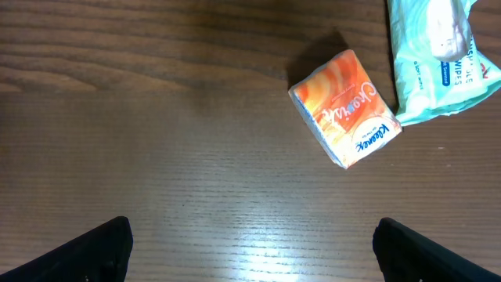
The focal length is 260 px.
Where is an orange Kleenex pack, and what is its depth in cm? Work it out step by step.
Pixel: (354, 124)
Opposite edges: (317, 68), (371, 152)
Size in pixels = √((371 - 317)² + (152 - 68)²) = 100 px
Physical size ≈ 7.3 cm
Depth = focal length · physical size / size in pixels = 260 · 7.3 / 100 = 19.0 cm
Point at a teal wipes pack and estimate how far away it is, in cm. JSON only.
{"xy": [442, 87], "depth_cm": 18.0}
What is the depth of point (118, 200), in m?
0.218
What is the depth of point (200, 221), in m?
0.222
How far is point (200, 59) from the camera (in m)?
0.203
